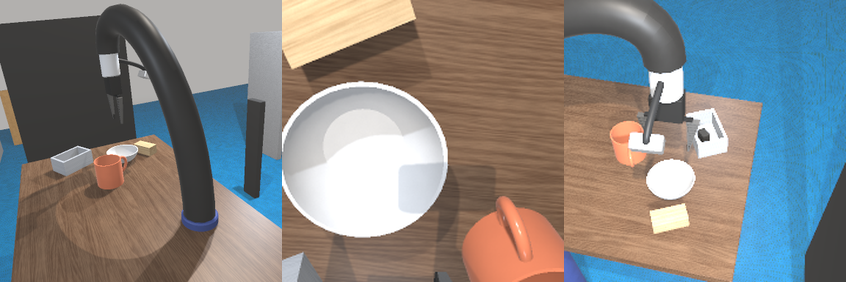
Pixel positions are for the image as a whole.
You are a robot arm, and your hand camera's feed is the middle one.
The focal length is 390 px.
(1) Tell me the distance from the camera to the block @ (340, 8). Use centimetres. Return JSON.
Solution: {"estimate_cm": 24.1}
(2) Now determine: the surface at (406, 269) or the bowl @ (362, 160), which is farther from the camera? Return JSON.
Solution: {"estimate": "surface at (406, 269)"}
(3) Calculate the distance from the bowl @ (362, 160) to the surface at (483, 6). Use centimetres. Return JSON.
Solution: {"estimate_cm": 14.2}
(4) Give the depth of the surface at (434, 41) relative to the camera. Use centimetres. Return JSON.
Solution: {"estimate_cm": 29.0}
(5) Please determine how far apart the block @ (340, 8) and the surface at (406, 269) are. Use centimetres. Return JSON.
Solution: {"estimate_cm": 23.8}
